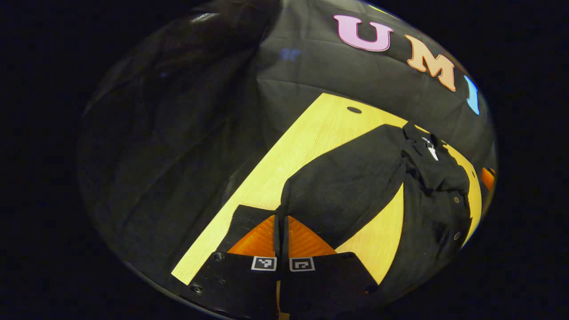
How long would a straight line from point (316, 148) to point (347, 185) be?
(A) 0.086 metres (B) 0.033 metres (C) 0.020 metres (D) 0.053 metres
A
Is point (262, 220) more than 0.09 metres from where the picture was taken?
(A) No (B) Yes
B
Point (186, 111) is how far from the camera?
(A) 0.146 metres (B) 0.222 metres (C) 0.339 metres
C
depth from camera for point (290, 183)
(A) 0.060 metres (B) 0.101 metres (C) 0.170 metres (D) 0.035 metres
C
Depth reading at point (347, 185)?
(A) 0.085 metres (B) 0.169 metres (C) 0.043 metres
B
